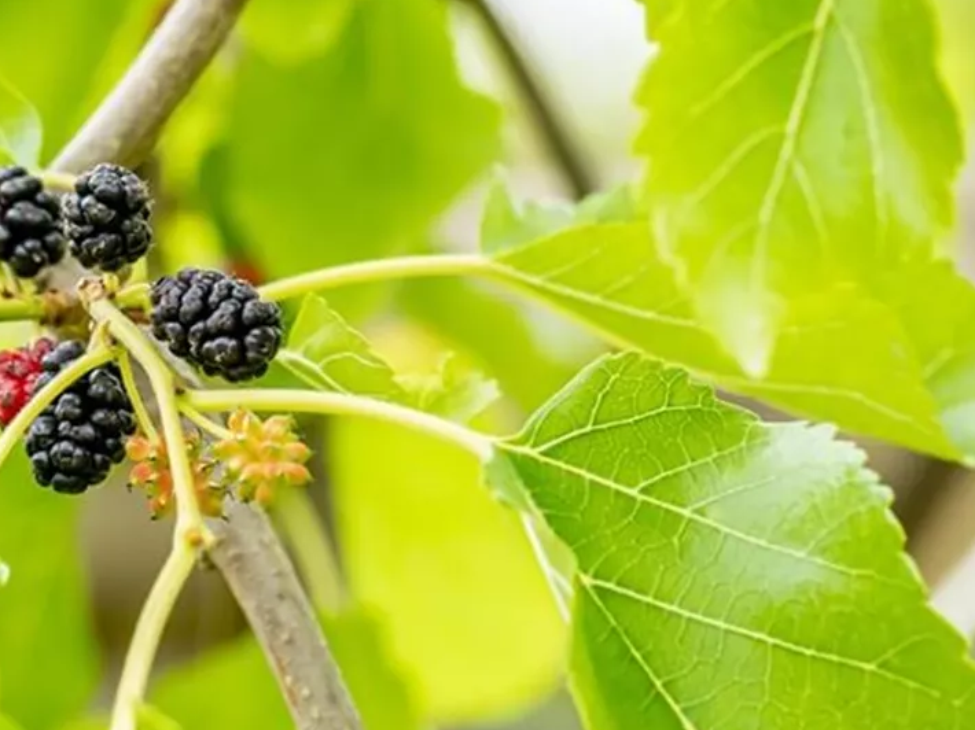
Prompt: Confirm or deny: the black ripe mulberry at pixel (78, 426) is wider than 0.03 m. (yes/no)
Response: no

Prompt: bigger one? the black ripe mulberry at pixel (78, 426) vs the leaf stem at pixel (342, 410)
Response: leaf stem

